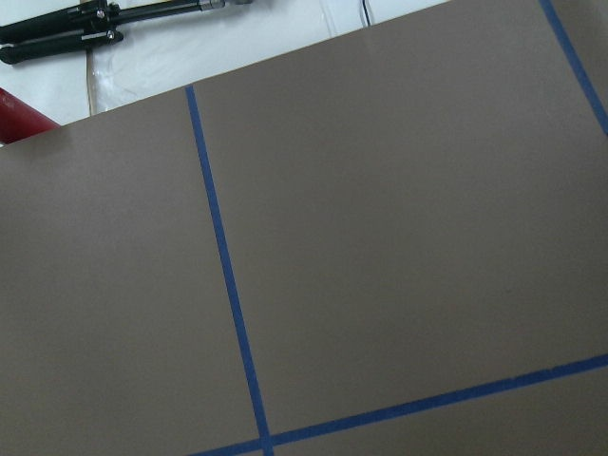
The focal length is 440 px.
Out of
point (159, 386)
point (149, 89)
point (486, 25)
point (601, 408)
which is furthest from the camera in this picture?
point (149, 89)

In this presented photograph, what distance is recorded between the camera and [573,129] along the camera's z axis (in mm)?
434

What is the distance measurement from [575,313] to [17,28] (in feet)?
2.708

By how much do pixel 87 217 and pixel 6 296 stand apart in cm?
12.7

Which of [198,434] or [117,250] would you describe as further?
[117,250]

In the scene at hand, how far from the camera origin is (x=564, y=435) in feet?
1.244

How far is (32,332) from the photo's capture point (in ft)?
1.573

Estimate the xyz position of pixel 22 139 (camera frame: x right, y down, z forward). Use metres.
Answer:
(-0.359, -0.116, 0.560)

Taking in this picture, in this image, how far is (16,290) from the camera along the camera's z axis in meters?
0.494

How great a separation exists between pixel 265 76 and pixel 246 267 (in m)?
0.219

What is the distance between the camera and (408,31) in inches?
19.17

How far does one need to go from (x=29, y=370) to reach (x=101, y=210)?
0.187m

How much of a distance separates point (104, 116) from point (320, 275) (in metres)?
0.323

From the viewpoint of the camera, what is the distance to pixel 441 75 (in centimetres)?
46.9

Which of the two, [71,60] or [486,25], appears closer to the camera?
[486,25]

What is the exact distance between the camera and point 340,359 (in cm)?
42.2

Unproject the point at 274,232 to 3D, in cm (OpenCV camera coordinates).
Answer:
(-3.2, 0.2, 46.1)

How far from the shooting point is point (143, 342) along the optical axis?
1.499 ft

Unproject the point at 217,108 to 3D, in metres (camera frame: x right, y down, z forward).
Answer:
(-0.100, -0.139, 0.505)

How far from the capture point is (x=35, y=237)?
50.5 centimetres

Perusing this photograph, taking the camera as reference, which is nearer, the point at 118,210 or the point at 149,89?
the point at 118,210

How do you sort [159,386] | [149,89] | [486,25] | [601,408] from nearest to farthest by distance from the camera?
[601,408] < [159,386] < [486,25] < [149,89]
